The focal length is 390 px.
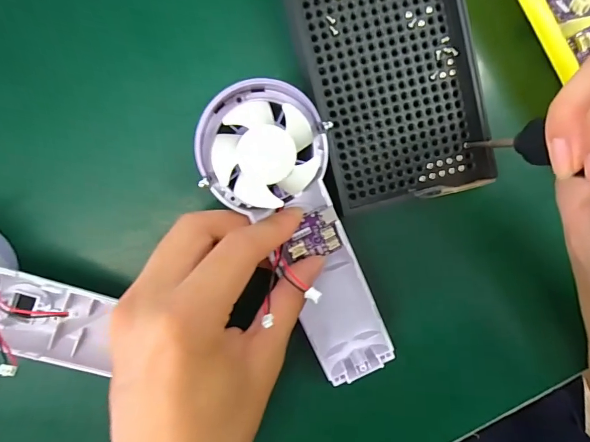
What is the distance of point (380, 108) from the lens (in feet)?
0.712

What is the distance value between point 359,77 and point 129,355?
17.6 centimetres

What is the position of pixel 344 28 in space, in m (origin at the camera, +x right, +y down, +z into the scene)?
(0.027, -0.104, 0.211)

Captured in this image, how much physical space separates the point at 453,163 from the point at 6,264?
249 mm

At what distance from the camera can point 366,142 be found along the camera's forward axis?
0.219 metres

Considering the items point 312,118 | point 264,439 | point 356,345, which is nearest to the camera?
point 312,118

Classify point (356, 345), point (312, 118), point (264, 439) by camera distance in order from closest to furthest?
point (312, 118)
point (356, 345)
point (264, 439)

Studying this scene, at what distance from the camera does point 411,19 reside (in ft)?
0.699

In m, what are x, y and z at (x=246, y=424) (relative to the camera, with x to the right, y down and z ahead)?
(-0.021, 0.088, 0.168)

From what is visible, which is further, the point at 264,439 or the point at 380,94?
the point at 264,439

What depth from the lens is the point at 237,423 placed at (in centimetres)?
16.3

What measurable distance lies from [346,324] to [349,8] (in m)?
0.179

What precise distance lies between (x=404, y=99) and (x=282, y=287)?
0.404 feet

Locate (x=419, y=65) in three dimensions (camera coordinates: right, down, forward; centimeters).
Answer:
(6.9, -8.6, 21.6)

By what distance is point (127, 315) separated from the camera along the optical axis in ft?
0.487

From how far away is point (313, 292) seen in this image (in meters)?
0.183

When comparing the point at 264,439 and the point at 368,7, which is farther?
the point at 264,439

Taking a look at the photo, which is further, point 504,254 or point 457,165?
point 504,254

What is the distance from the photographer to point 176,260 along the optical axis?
0.171 meters

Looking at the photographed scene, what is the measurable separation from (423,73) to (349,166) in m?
0.066

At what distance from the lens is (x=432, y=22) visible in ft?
0.703

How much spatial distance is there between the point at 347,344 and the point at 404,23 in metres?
0.187

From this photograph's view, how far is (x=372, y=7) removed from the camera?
211 millimetres
